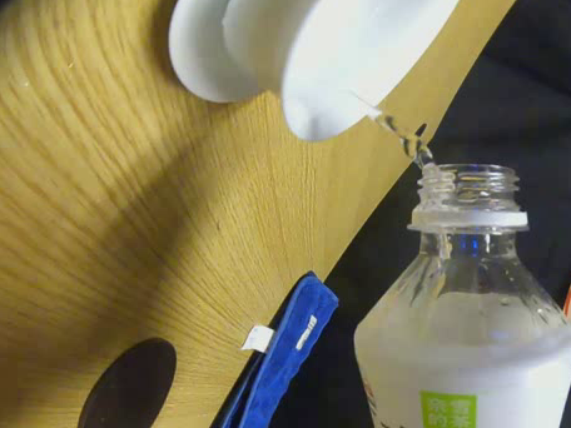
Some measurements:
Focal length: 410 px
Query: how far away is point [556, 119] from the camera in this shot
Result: 73.0 centimeters
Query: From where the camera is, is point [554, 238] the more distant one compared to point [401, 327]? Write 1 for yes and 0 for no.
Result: 1
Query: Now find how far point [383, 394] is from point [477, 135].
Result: 79.5 centimeters
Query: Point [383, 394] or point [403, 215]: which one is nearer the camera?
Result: point [383, 394]
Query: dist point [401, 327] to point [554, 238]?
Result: 69.2 centimeters
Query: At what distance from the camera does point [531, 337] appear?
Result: 6.7 centimeters
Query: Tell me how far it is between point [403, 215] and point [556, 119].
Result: 45.9 centimeters
